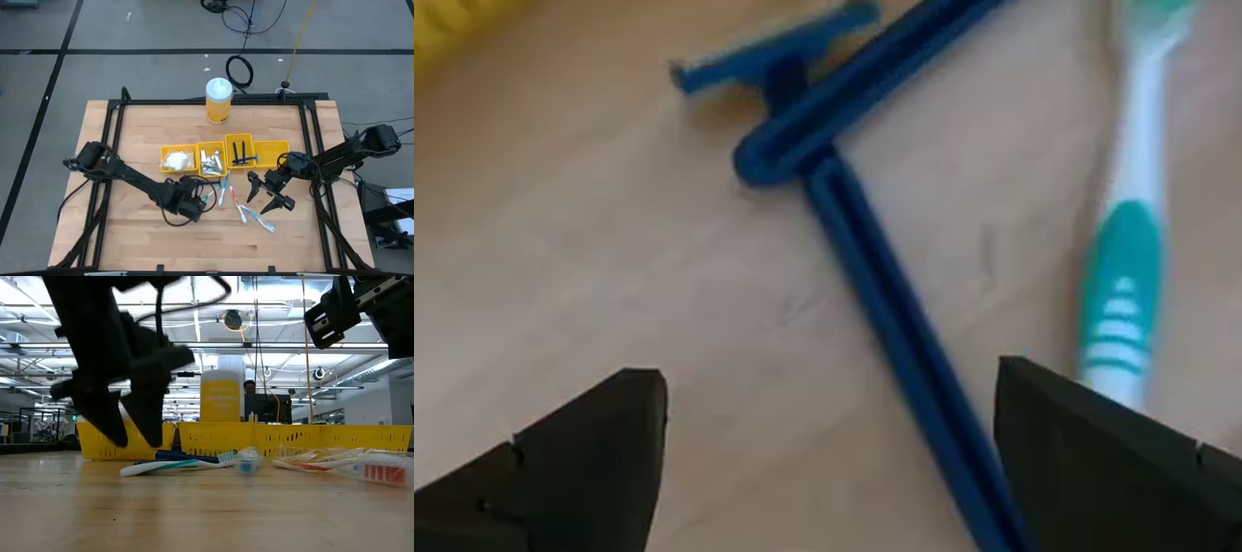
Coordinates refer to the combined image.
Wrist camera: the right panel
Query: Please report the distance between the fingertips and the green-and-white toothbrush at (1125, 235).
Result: 7.0cm
